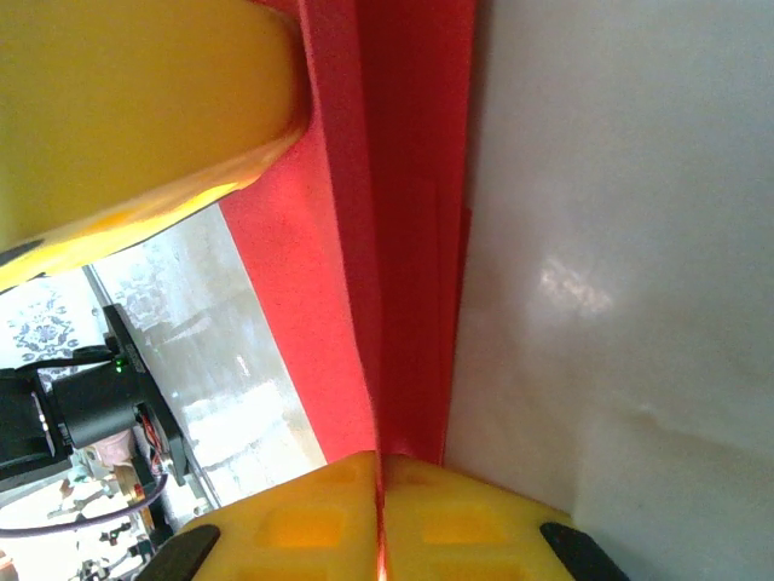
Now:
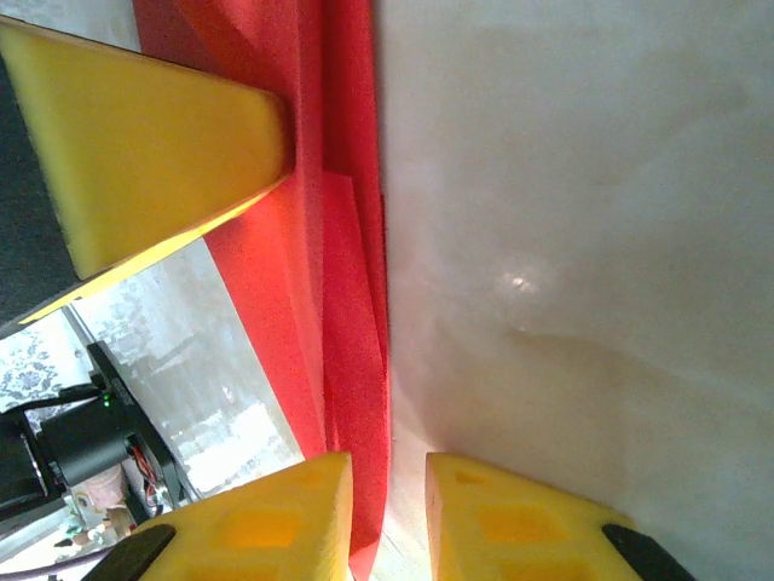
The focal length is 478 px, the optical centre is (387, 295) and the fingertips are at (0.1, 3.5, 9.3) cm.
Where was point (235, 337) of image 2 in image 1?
[252, 318]
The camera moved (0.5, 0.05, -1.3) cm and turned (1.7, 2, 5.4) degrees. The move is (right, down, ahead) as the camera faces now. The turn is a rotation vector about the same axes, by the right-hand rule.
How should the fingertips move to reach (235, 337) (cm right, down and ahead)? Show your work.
In image 1: (252, 318)
Lens distortion: small
Corrected for the turn = (252, 318) rotated by (-1.7, -2, -5.4) degrees = (237, 346)
Shift in y = 346 − 337 = 9 px, too small to triangulate
Estimated depth ≈ 16.1 cm
Right of the camera = (x − centre x) × depth / focal length = (235 − 387) × 16.1 / 478 = -5.1 cm
Down from the camera = (y − centre y) × depth / focal length = (337 − 295) × 16.1 / 478 = 1.4 cm
Offset = (right, down, depth) − fingertips = (-5.1, 1.4, 16.1) − (0.1, 3.5, 9.3) = (-5.2, -2.1, 6.8) cm
Between the fingers? no
